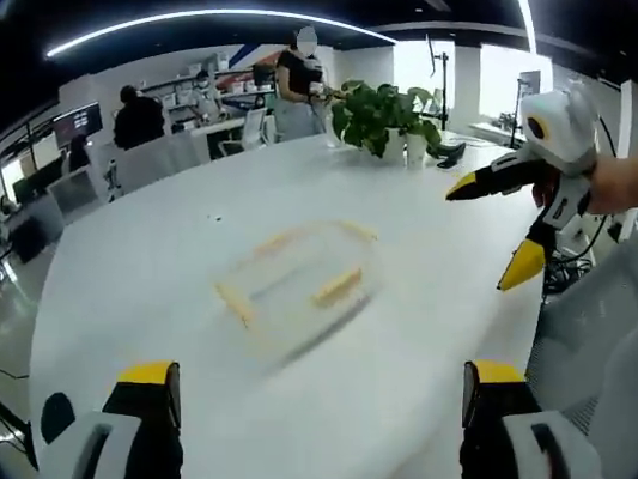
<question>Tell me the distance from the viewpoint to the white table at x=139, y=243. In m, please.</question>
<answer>About 0.459 meters.</answer>
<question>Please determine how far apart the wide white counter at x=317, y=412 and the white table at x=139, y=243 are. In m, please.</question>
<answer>About 0.501 meters.</answer>
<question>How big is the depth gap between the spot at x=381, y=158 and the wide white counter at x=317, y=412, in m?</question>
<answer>About 0.608 meters.</answer>
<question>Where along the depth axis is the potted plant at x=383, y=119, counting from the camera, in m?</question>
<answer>About 0.689 meters.</answer>
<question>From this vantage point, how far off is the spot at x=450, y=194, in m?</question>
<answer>About 0.281 meters.</answer>
